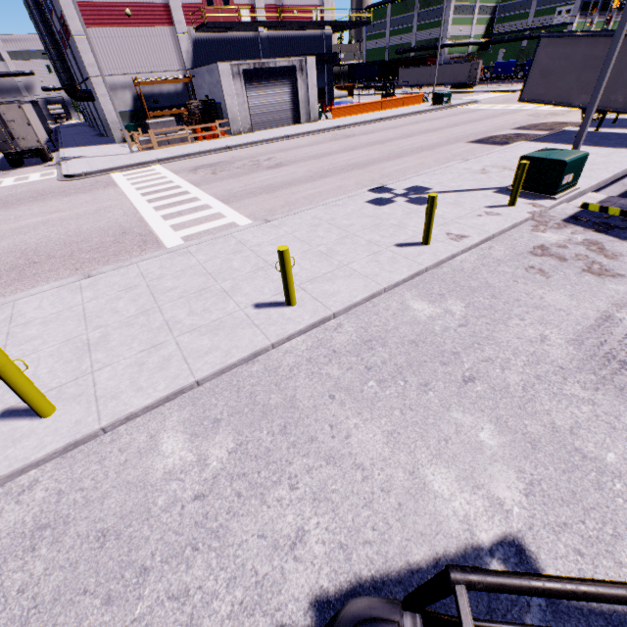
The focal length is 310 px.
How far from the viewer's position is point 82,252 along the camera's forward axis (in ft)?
31.8

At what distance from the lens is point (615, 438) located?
144 inches

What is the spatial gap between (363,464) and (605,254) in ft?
24.4

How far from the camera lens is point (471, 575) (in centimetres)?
106

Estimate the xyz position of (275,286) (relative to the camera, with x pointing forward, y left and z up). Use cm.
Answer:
(668, 80, 57)

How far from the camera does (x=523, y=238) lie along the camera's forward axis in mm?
7859

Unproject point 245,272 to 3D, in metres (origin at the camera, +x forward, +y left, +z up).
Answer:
(7.27, 1.58, 0.94)

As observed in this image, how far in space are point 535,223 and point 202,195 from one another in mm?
12392

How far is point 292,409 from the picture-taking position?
14.3ft

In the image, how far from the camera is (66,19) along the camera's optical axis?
928 inches

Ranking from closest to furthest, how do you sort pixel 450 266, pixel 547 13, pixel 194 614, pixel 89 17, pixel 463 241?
1. pixel 194 614
2. pixel 450 266
3. pixel 463 241
4. pixel 89 17
5. pixel 547 13

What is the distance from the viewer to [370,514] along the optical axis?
323cm

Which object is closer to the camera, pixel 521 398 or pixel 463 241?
pixel 521 398

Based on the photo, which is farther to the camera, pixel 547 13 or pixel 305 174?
pixel 547 13

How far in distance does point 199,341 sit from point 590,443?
5590 millimetres

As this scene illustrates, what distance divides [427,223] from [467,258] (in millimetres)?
1226

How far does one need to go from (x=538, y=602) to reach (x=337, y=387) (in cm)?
282

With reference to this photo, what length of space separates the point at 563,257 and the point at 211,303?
7.76 m

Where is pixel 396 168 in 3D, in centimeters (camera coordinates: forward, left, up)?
(1474, -389, 680)

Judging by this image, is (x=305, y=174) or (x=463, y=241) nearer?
(x=463, y=241)

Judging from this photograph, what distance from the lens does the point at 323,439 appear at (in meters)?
3.95

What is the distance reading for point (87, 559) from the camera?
3.11m

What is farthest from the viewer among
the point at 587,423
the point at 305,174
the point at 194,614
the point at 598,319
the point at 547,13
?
the point at 547,13
